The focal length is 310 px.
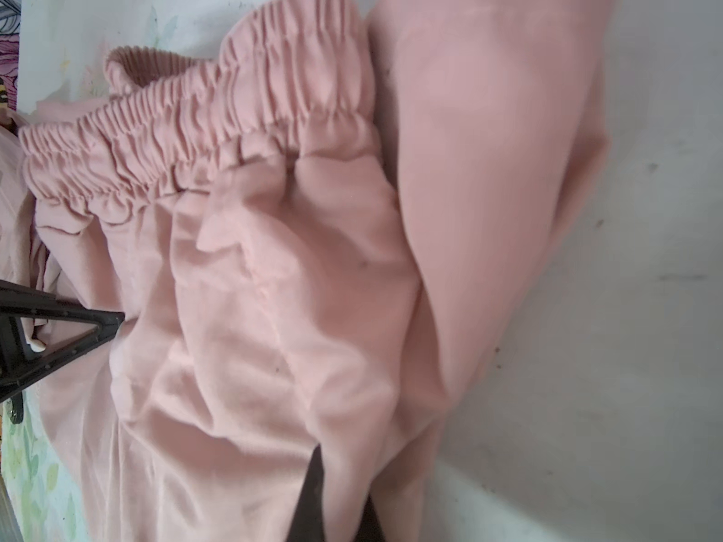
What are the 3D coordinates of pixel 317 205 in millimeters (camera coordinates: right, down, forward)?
(-13, -16, 84)

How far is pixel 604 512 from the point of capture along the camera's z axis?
80mm

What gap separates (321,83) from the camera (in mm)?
85

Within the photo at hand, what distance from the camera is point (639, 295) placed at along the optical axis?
7.9 cm

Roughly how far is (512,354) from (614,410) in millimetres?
24

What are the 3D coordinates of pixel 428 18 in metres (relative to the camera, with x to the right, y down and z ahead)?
(0.015, -0.056, 0.078)

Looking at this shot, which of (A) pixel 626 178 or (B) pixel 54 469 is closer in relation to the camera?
(A) pixel 626 178

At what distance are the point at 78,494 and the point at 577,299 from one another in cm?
42.1

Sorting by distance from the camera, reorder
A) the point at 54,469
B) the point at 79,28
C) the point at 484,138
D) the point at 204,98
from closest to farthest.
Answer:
the point at 484,138 < the point at 204,98 < the point at 79,28 < the point at 54,469

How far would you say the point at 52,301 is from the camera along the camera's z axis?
0.181m

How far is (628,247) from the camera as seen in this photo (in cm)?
8.0

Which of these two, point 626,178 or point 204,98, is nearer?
point 626,178

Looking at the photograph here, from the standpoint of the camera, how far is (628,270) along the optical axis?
0.080 meters

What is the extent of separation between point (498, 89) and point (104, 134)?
0.508 ft

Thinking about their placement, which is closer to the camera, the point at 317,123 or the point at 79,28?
the point at 317,123

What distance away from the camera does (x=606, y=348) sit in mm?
81

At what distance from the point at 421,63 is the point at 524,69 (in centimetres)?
2.2

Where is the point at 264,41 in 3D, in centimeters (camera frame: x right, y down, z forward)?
(-2.8, -6.1, 8.9)

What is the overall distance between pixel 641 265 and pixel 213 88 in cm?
12.9

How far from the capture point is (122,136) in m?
0.124

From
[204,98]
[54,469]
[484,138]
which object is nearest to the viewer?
[484,138]

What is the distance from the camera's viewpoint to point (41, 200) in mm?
164

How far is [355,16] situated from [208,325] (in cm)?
9.8
